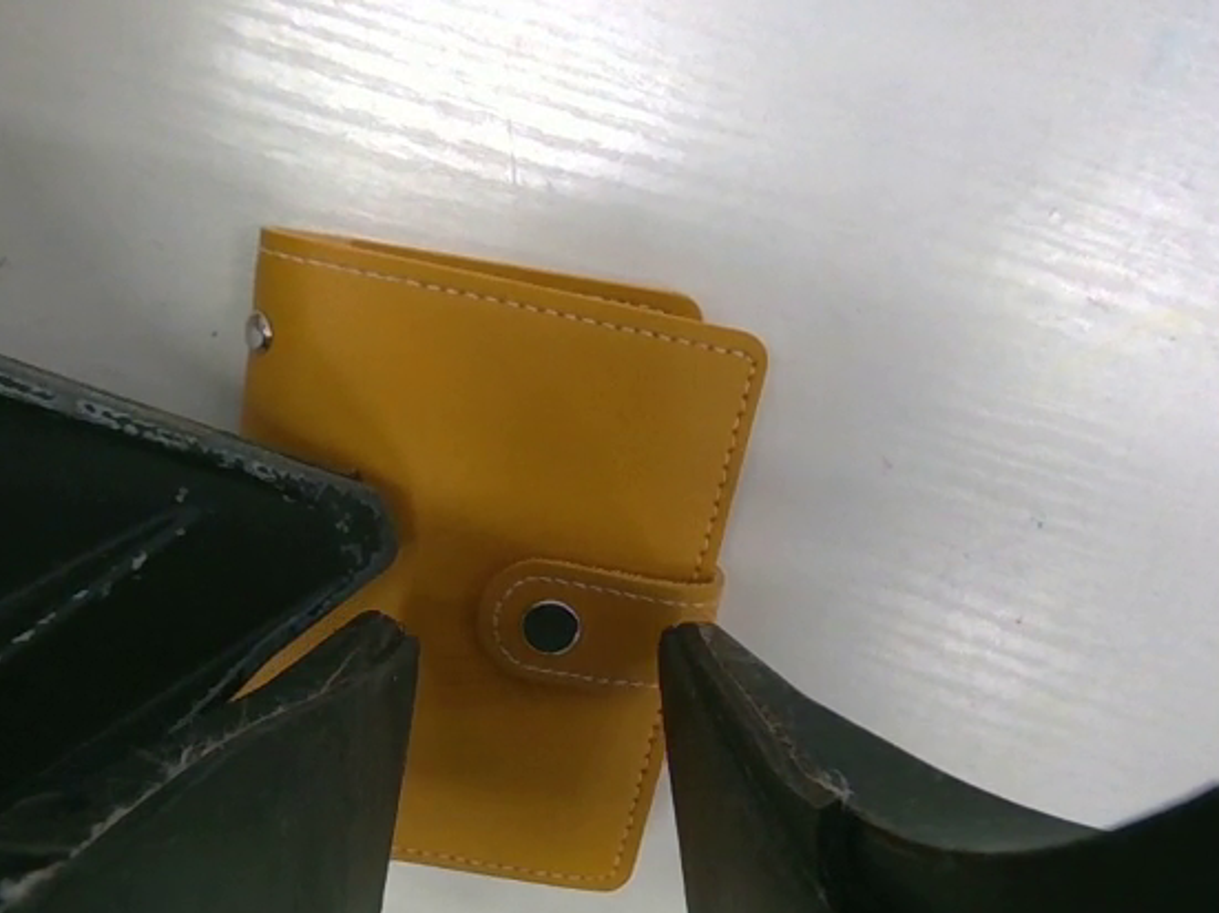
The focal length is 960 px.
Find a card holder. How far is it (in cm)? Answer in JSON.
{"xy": [534, 399], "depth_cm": 14.8}
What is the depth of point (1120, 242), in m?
0.16
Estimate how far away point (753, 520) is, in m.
0.17
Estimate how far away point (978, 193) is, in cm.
15.4
